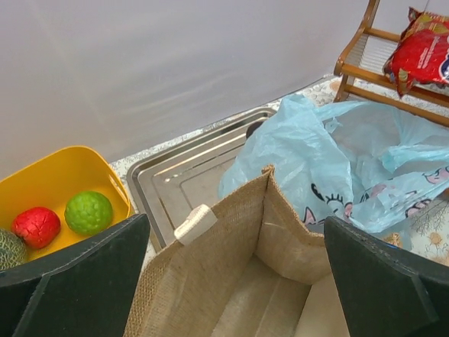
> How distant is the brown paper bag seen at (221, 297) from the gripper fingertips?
12.9 inches away.
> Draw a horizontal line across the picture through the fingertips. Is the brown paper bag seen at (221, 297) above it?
No.
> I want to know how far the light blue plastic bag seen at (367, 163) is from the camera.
I'd say 20.0 inches.
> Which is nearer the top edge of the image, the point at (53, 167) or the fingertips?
The point at (53, 167) is nearer the top of the image than the fingertips.
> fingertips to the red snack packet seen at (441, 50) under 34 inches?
Yes.
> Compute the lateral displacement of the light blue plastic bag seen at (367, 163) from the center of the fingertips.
Maybe 8.7 inches right.
